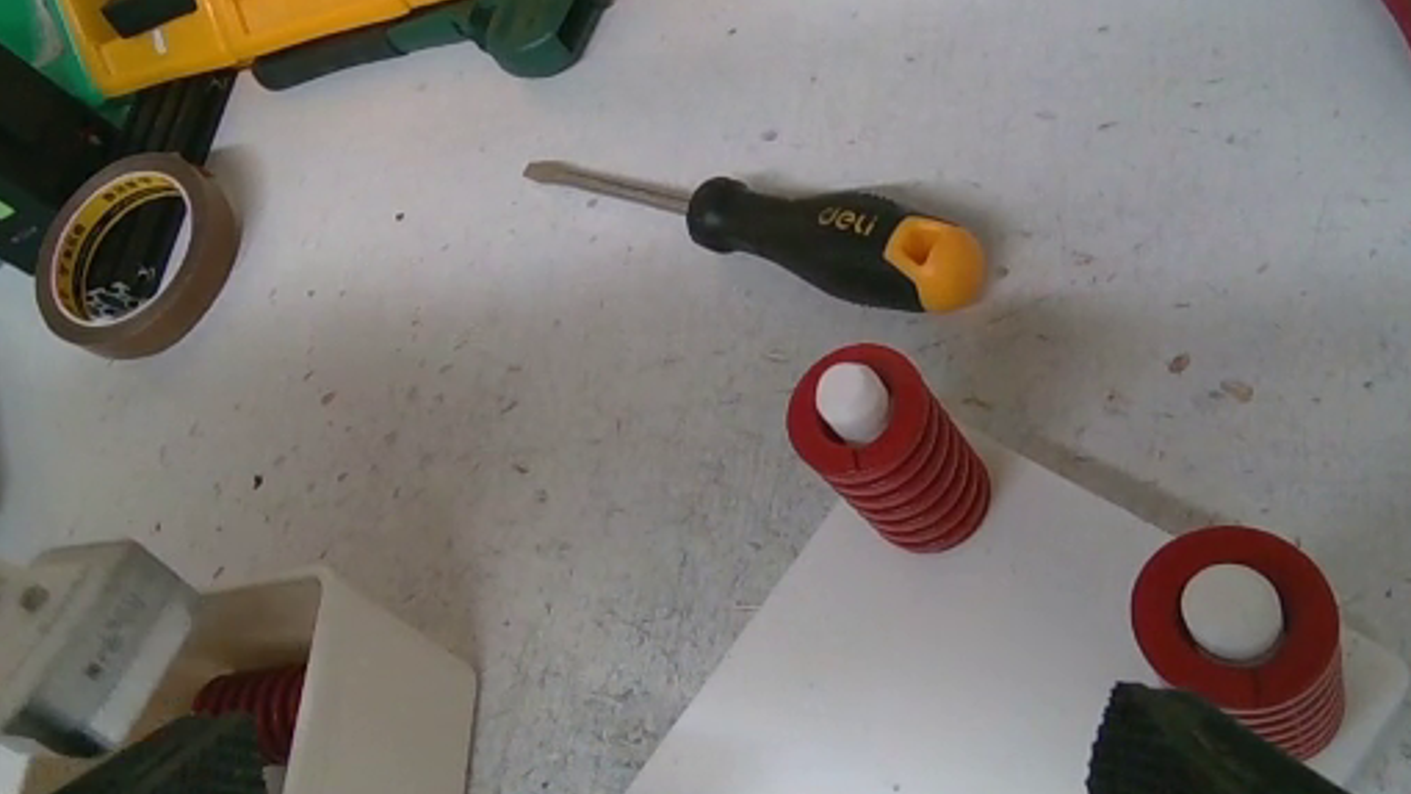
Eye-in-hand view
Question: Tell me if the narrow red spring seen at (917, 482) is wider than 1 cm.
Answer: yes

Question: Please identify which of the screwdriver and the tape roll seen at (106, 319) is nearest the camera.
Answer: the screwdriver

Question: Does the width of the tape roll seen at (106, 319) exceed 7 cm?
Answer: yes

